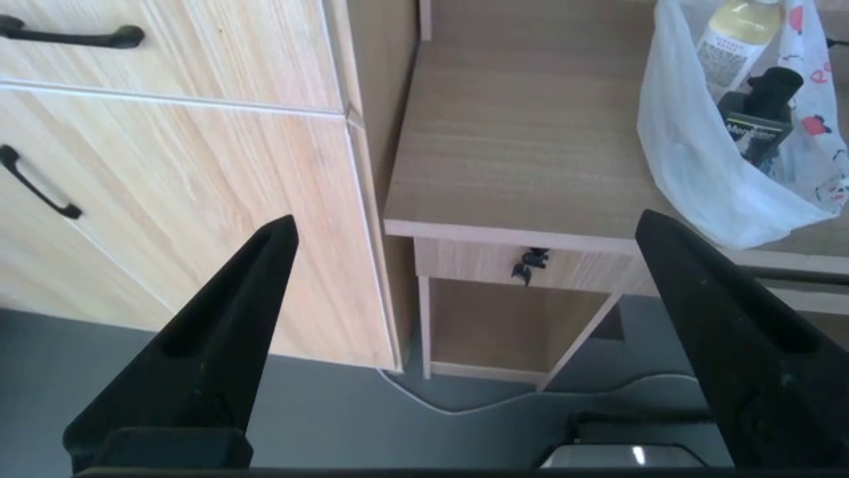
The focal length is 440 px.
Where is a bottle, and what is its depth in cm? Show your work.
Position in the image: (744, 24)
Opposite edges: (709, 23), (758, 57)
Size in pixels = sqrt((758 - 709)^2 + (57 - 23)^2) = 60 px
Actual size ≈ 6.1 cm
Depth = focal length * actual size / size in pixels = 440 * 6.1 / 60 = 44.7 cm
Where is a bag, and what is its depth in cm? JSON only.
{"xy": [747, 205], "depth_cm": 39.7}
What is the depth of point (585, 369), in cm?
112.0
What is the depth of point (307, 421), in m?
1.056
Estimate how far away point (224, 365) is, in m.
0.086
